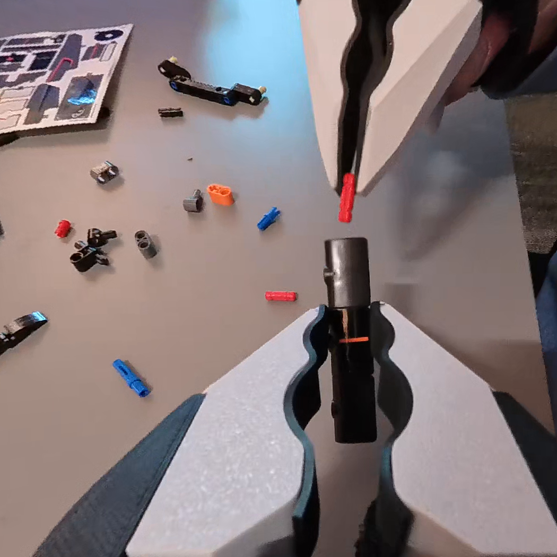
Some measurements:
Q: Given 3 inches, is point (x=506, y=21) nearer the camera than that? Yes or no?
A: No
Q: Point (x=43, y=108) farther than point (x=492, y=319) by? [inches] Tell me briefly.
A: It's 6.5 inches deeper.
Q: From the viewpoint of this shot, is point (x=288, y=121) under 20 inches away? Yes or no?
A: Yes
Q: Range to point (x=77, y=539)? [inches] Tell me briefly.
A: Somewhere near 2.6 inches.
